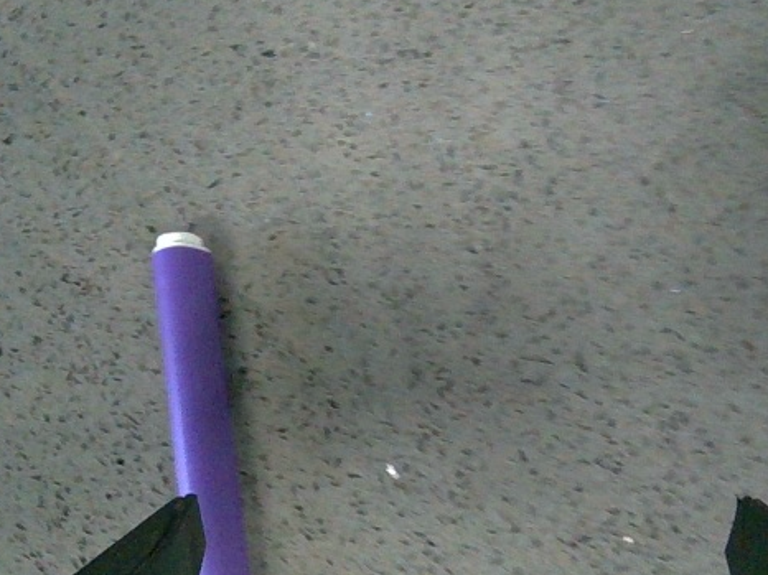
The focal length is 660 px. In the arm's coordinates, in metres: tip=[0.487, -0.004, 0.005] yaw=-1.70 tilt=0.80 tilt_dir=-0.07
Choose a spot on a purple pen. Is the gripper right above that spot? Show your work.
Purple pen: at (203, 458)
Where the gripper would land: (444, 541)
Error right in the picture ~ -0.060 m
Error up in the picture ~ 0.018 m
Picture right, in the arm's axes = (cos(yaw), sin(yaw)) = (cos(-1.70), sin(-1.70)) = (-0.129, -0.992)
Picture up, in the arm's axes = (-sin(yaw), cos(yaw)) = (0.992, -0.129)
Move = error right * picture right + error up * picture up = -0.060 * (-0.129, -0.992) + 0.018 * (0.992, -0.129) = (0.026, 0.057) m
Goal = tip + move = (0.487, -0.004) + (0.026, 0.057) = (0.513, 0.053) m
Length of the move = sqrt(0.026**2 + 0.057**2) = 0.063 m
Lined up (within 0.02 m)? 0.063 >= 0.02, so no
